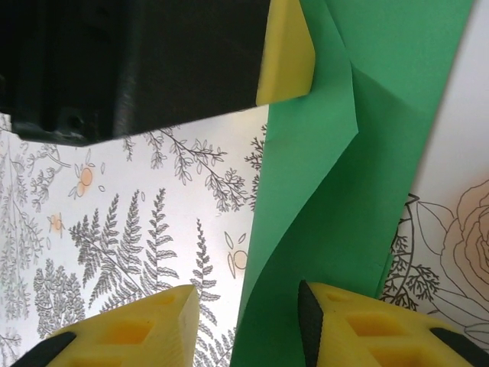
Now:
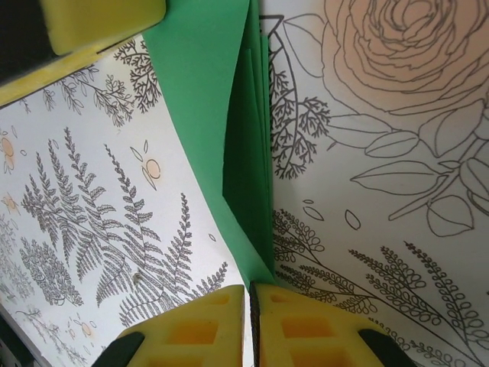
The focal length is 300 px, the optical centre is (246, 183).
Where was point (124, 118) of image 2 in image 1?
[230, 206]
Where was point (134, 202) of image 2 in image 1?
[204, 280]
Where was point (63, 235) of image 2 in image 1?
[102, 277]
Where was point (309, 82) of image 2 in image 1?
[426, 254]
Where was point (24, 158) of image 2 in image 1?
[99, 193]
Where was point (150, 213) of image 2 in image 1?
[218, 296]
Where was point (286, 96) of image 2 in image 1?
[401, 256]
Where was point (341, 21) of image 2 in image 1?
[469, 223]
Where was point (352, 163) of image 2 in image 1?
hidden
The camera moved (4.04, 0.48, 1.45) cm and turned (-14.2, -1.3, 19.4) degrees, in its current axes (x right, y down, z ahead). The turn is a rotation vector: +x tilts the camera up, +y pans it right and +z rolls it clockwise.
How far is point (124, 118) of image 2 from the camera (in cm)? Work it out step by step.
In image 1: (230, 206)
Lens distortion: small
Corrected for the turn = (230, 206) rotated by (14.2, 1.3, -19.4) degrees = (233, 135)
Disparity in x = 233 - 124 = 109 px
Pixels from centre = 233 - 246 = -13 px
Depth = (focal length * move right - pixels from centre * move ahead) / disparity = (300 * 4.04 - (-13) * 1.45) / 109 = (1212 - (-18.85)) / 109 = 1230.85 / 109 = 11.3 cm
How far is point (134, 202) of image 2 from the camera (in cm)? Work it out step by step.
In image 1: (204, 280)
Lens distortion: small
Corrected for the turn = (204, 280) rotated by (14.2, 1.3, -19.4) degrees = (233, 210)
Disparity in x = 233 - 134 = 99 px
Pixels from centre = 233 - 246 = -13 px
Depth = (focal length * move right - pixels from centre * move ahead) / disparity = (300 * 4.04 - (-13) * 1.45) / 99 = (1212 - (-18.85)) / 99 = 1230.85 / 99 = 12.4 cm
